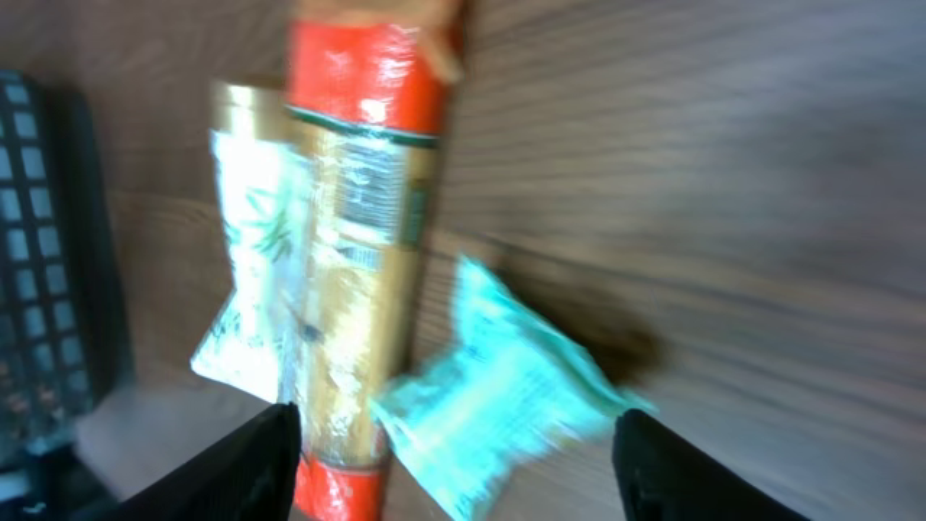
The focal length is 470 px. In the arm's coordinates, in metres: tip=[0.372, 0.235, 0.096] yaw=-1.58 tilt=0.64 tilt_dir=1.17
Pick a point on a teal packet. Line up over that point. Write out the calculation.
Teal packet: at (512, 397)
Where the gripper would land: (618, 305)
Offset right in the picture ≈ -0.027 m
Offset up in the picture ≈ -0.033 m
Picture right, in the arm's axes = (cos(yaw), sin(yaw)) = (cos(-1.58), sin(-1.58)) = (-0.009, -1.000)
Picture up, in the arm's axes = (-sin(yaw), cos(yaw)) = (1.000, -0.009)
Move = offset right · picture right + offset up · picture up = -0.027 · (-0.009, -1.000) + (-0.033) · (1.000, -0.009) = (-0.033, 0.027) m
Target = tip + move = (0.372, 0.235) + (-0.033, 0.027) = (0.339, 0.262) m
Distance to move = √((-0.033)² + 0.027²) = 0.043 m
Lined up already (within 0.02 m)? 0.043 ≥ 0.02, so no
